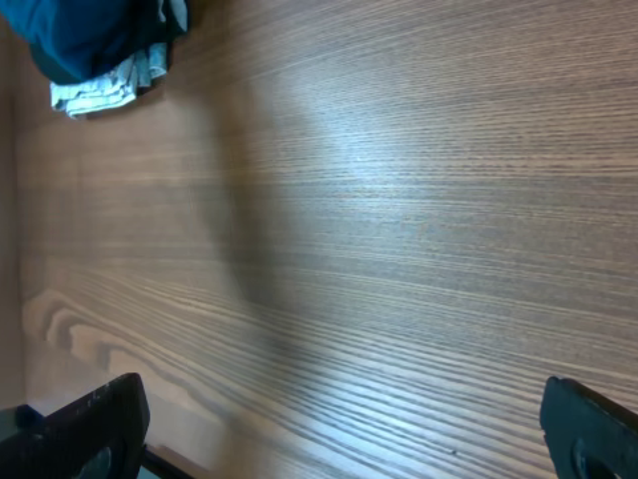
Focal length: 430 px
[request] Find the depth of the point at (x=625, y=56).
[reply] 23.4cm
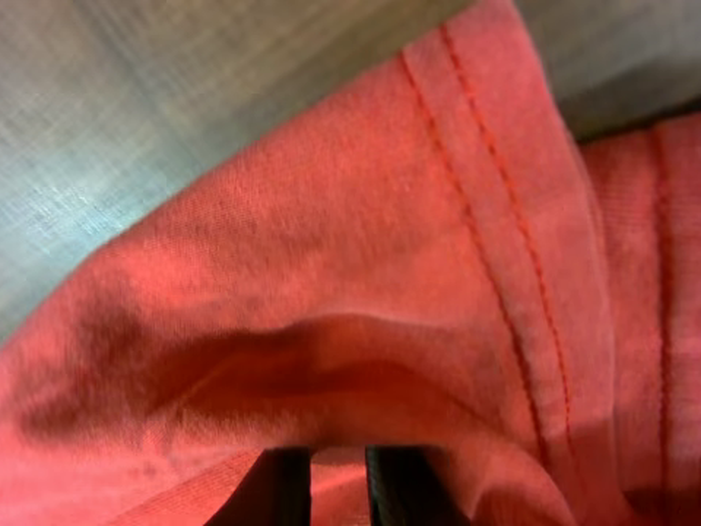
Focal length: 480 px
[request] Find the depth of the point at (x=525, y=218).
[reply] 7.7cm
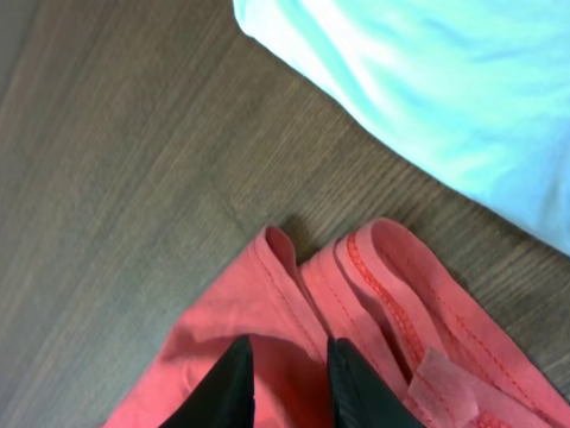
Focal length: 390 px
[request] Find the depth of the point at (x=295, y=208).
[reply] 18.5cm
